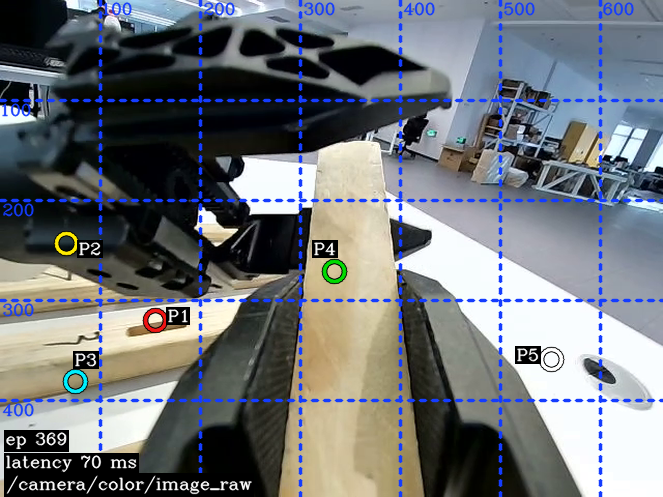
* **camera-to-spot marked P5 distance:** 0.276 m
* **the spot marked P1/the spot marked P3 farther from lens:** the spot marked P1
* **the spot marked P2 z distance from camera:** 0.085 m
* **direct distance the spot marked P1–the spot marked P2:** 0.126 m
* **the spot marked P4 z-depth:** 0.099 m
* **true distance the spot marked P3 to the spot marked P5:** 0.344 m
